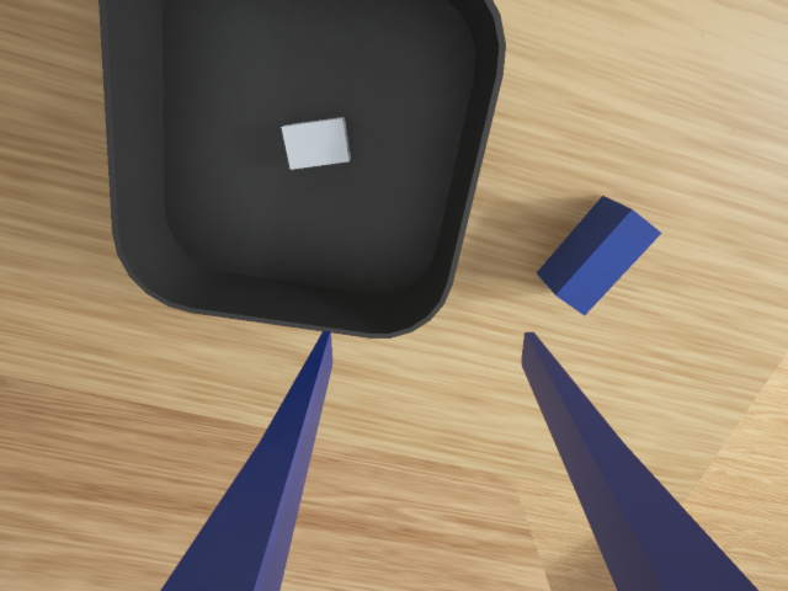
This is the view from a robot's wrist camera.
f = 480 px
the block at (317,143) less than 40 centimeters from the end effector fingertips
Yes.
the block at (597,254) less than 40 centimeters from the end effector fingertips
Yes.
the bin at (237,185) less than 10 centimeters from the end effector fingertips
No.
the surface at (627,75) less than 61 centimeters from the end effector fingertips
Yes.
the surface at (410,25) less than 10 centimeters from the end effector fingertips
No.
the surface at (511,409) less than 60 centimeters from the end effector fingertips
Yes.
